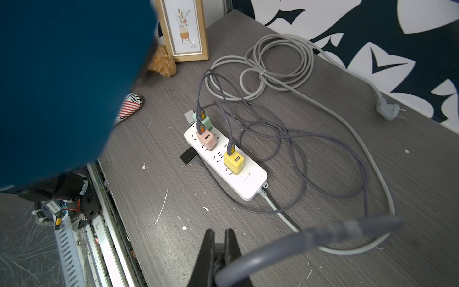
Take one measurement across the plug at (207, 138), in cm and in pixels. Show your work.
Physical span: about 4.3 cm
Opposite edges: (201, 133), (215, 146)
Span in pixels = sqrt((215 - 201)^2 + (146 - 133)^2) = 19 px
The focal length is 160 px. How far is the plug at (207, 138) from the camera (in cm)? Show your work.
Distance from the camera = focal length * physical span / span in pixels = 160 * 4.3 / 19 = 36.2 cm
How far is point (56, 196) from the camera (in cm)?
36.4
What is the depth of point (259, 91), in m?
0.45
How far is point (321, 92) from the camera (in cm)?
44.0
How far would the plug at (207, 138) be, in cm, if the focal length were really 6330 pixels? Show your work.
Distance from the camera = focal length * physical span / span in pixels = 6330 * 4.3 / 19 = 1432.6 cm
